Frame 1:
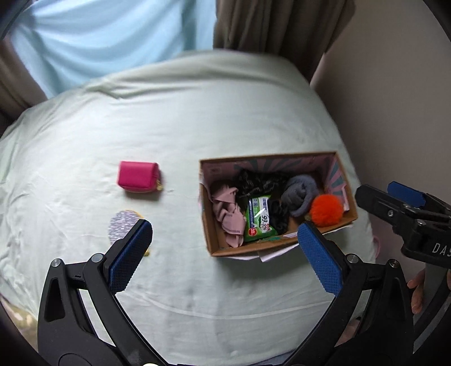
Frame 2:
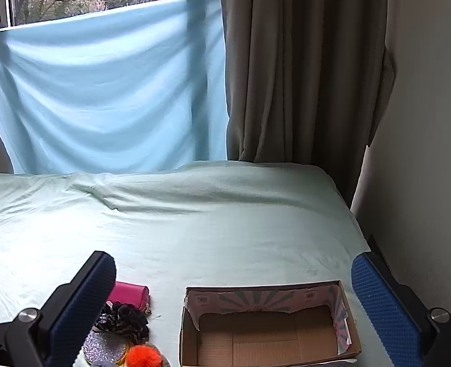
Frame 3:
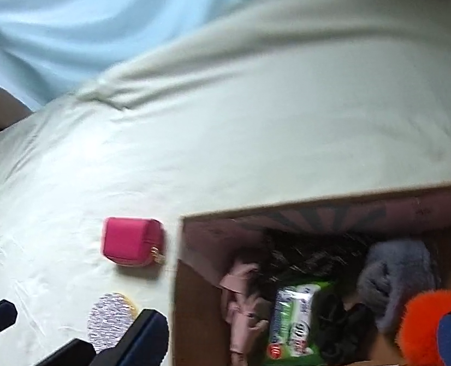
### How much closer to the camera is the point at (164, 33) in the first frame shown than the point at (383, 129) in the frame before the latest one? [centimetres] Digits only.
22.1

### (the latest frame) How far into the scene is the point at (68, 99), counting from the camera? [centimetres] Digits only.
85.4

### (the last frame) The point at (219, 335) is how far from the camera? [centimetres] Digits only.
33.1

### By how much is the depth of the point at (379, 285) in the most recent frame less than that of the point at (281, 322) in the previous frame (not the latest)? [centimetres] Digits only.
26.0

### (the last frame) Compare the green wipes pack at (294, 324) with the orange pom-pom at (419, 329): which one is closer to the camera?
orange pom-pom

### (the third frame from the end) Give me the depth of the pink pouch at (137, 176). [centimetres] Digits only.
34.1

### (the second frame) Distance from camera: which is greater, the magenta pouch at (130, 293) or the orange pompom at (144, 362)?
magenta pouch

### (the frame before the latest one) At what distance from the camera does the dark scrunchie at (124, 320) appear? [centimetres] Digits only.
47.9

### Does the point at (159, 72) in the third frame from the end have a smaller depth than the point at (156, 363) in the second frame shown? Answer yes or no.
No

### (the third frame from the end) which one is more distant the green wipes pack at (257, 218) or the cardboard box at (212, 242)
green wipes pack

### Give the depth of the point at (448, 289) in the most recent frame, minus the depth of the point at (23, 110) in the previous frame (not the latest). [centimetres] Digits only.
-74.2

